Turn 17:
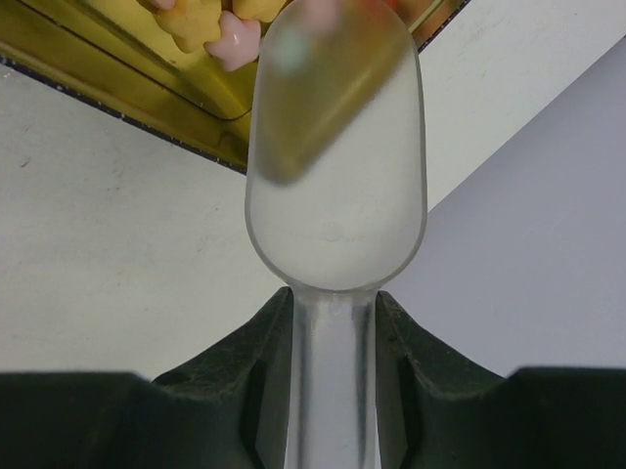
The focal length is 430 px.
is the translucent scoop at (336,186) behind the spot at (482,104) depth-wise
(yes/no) No.
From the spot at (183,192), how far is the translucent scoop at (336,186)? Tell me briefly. Close to 0.133 metres.
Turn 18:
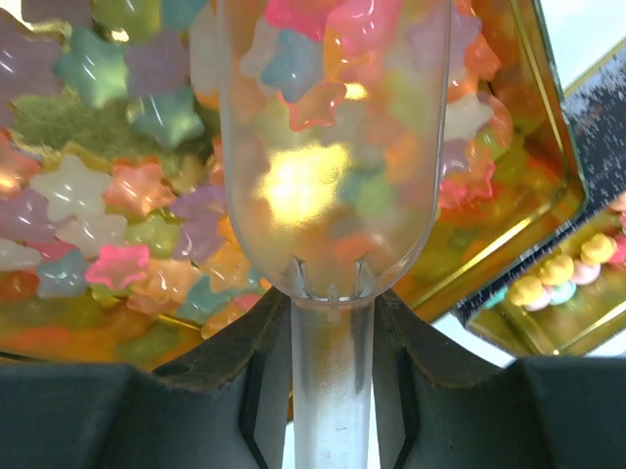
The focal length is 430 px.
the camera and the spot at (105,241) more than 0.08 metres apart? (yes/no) Yes.
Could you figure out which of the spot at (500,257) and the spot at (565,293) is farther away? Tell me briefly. The spot at (565,293) is farther.
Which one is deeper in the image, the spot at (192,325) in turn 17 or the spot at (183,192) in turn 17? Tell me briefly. The spot at (192,325) in turn 17, by depth.
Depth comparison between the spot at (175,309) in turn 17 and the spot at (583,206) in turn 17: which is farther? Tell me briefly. The spot at (583,206) in turn 17 is further away.
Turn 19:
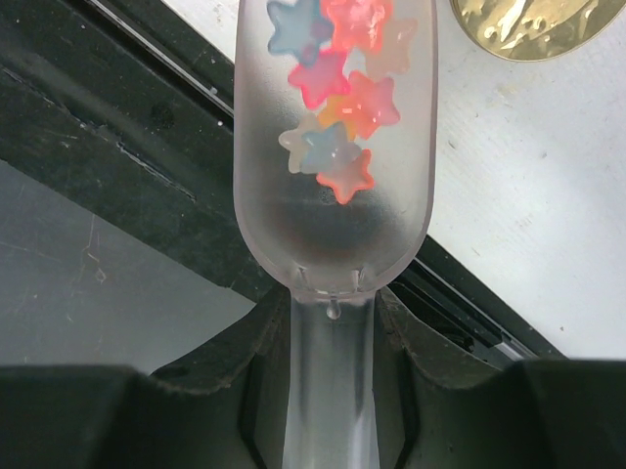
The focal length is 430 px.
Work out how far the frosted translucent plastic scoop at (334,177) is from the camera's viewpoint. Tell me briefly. It's roughly 0.120 metres from the lens.
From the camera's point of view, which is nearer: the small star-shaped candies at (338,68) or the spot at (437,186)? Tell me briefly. That's the small star-shaped candies at (338,68).
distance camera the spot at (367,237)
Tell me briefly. The camera is 0.120 metres from the spot at (367,237).
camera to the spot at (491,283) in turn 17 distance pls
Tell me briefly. It's 0.506 metres away.
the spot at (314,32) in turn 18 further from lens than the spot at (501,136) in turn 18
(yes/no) No.
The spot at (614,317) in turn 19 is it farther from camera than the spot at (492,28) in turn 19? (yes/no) Yes.
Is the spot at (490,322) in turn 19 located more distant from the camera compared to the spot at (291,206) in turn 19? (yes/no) Yes.
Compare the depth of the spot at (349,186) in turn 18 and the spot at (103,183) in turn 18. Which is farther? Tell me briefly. The spot at (103,183) in turn 18.
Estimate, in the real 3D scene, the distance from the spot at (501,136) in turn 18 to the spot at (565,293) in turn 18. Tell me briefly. About 0.181 metres.
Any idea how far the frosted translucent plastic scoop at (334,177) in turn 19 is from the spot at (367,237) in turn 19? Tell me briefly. Roughly 0.020 metres in a straight line.
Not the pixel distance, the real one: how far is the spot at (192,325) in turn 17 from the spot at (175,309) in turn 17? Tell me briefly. Just about 0.041 metres.
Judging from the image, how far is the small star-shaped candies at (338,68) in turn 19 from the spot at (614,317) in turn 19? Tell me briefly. That's roughly 0.363 metres.
